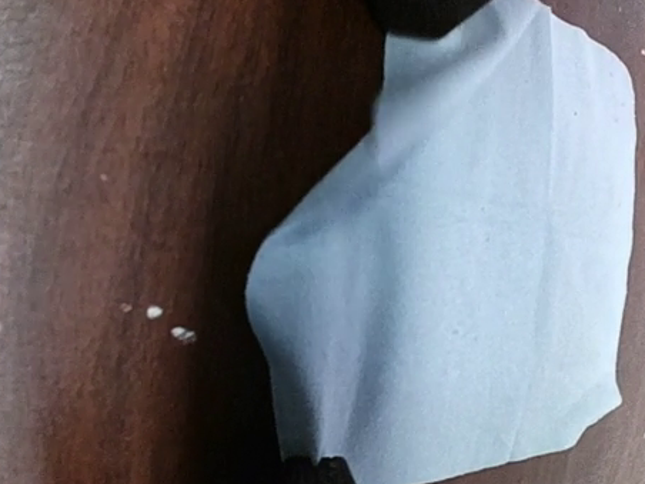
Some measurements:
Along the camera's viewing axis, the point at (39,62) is 2.8 in out.
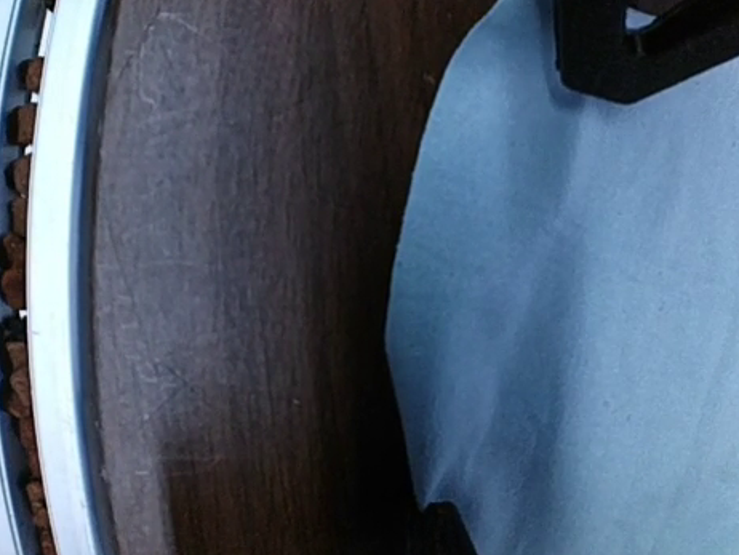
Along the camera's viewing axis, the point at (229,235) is 3.6 in out.
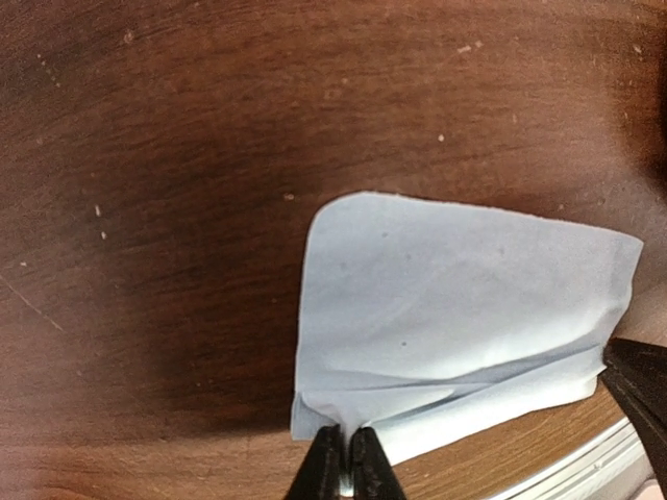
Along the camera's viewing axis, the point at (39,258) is 2.5 in out.
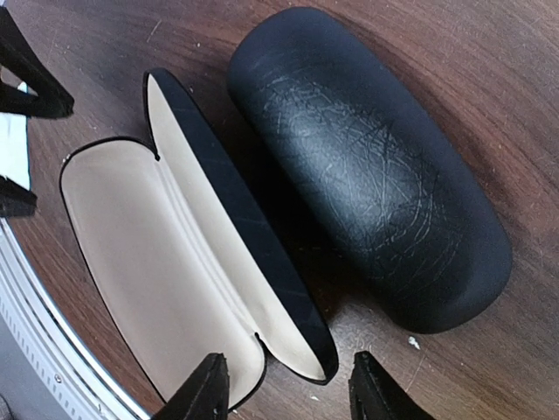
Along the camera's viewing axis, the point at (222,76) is 6.1 in out.
